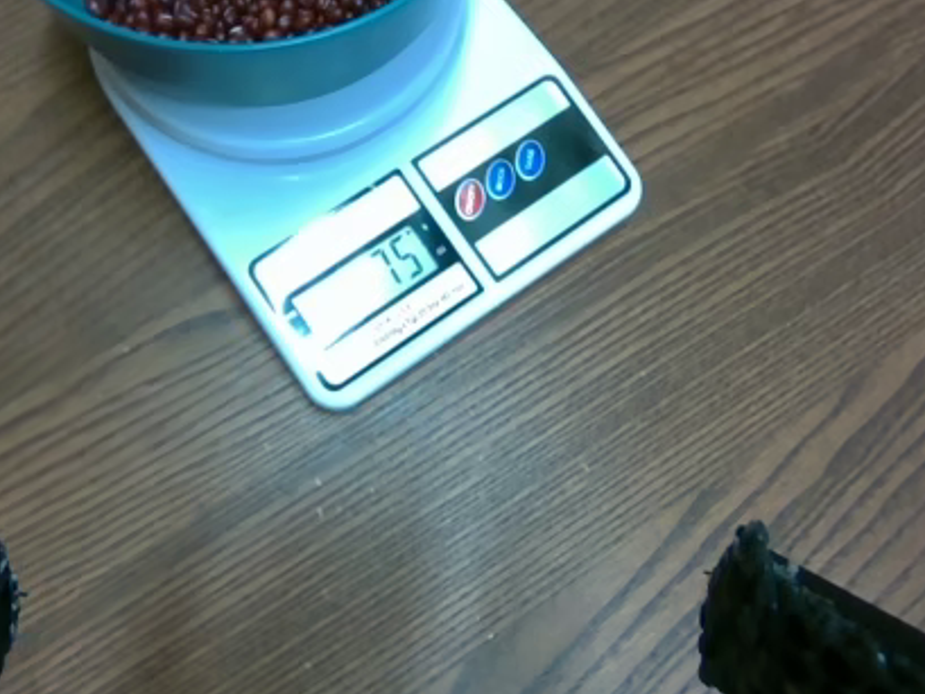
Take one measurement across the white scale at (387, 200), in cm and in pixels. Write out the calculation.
Real size ≈ 15.0 cm
Edges: (207, 241), (527, 28)
Apparent size = √((527 − 207)² + (241 − 28)²) = 384 px
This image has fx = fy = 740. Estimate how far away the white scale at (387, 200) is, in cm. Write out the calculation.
Depth = focal length × real size / apparent size = 740 × 15.0 / 384 = 28.9 cm
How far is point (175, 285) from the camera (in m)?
0.283
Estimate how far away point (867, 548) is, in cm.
26.4
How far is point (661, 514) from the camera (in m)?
0.266
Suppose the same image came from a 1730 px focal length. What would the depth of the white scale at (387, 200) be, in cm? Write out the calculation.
Depth = focal length × real size / apparent size = 1730 × 15.0 / 384 = 67.6 cm
